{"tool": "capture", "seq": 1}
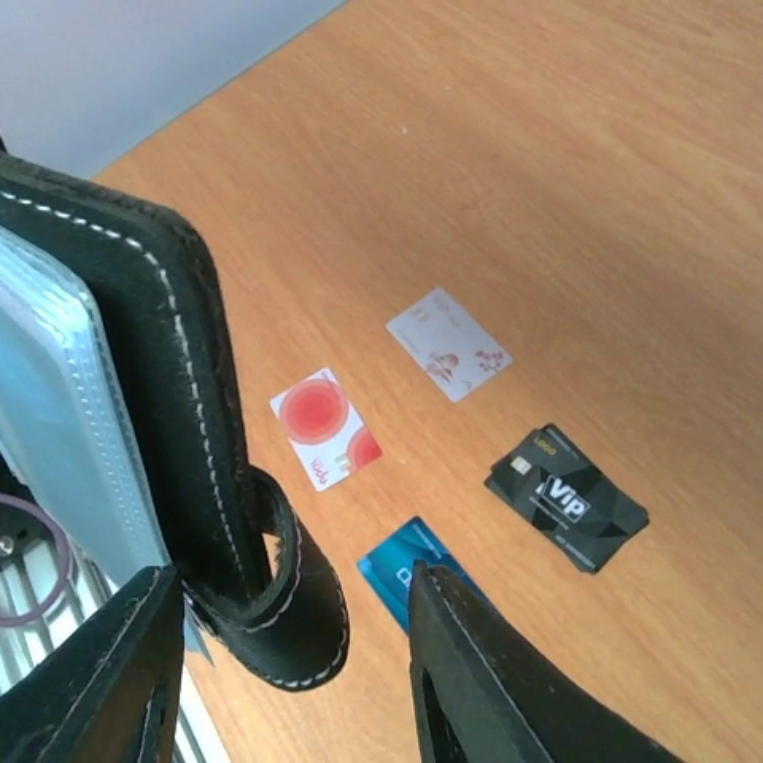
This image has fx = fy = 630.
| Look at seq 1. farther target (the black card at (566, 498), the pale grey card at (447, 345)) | The pale grey card |
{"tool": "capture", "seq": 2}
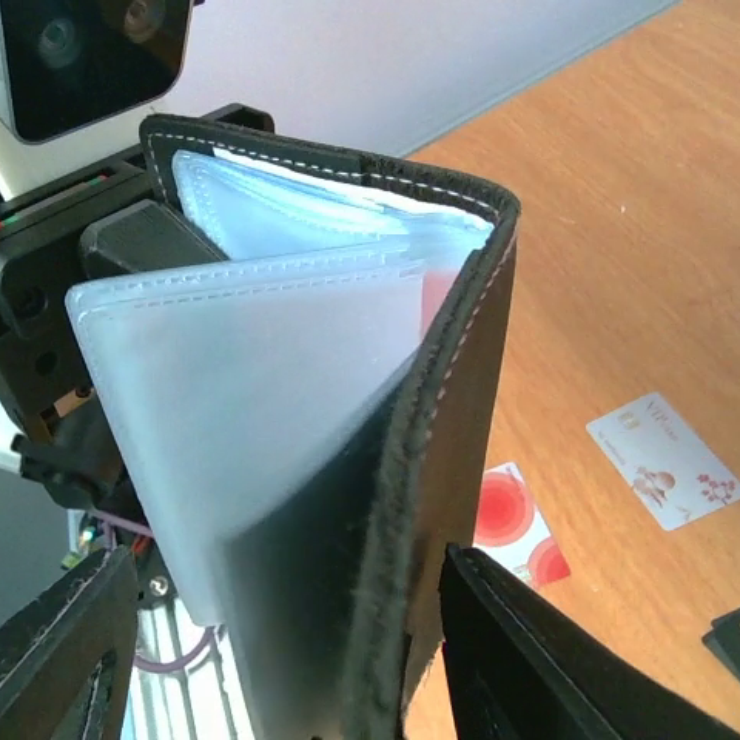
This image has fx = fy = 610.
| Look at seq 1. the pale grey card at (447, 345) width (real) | 5.6 cm |
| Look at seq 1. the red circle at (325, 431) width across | 4.9 cm |
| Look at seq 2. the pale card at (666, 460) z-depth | 39.1 cm |
